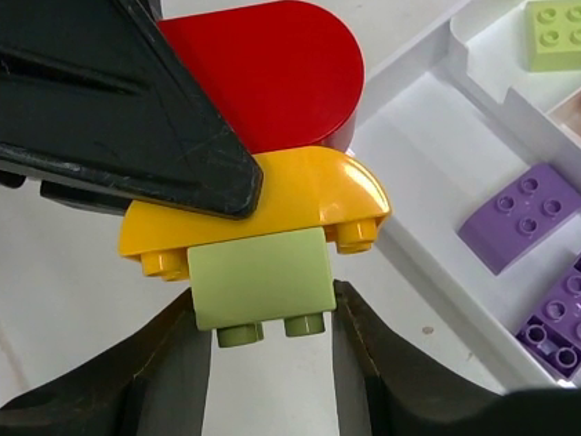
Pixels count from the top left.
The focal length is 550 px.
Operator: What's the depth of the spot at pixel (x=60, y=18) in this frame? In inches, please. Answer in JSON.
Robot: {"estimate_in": 5}
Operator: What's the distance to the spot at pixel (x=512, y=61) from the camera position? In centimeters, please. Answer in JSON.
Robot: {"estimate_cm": 33}
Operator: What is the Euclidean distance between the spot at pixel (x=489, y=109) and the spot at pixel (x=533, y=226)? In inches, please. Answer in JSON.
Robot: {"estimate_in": 3}
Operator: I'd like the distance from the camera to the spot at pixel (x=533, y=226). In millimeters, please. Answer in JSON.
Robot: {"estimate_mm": 277}
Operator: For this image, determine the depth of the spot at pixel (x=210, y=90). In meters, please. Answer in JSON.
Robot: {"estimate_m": 0.13}
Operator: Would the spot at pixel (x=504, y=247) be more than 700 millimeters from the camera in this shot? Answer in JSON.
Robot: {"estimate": false}
